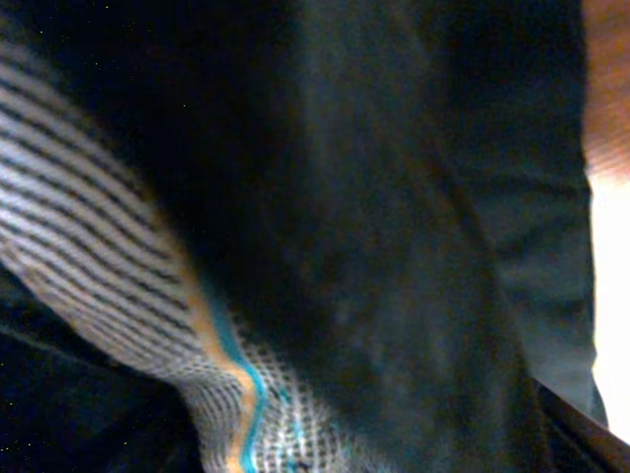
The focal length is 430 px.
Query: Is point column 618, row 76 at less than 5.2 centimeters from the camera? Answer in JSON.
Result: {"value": false}
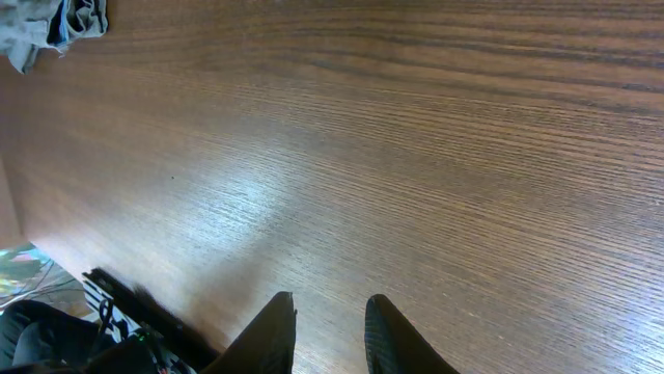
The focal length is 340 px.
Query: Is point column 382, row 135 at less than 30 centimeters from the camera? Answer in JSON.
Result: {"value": true}
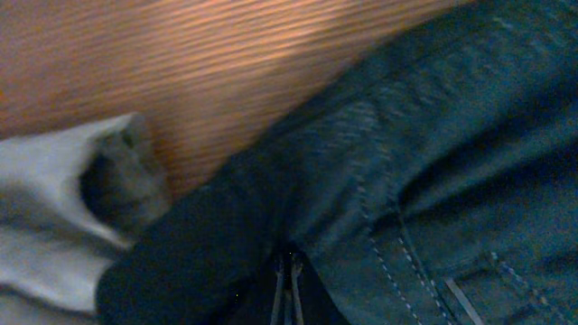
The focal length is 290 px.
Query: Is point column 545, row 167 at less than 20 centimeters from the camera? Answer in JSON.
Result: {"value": true}
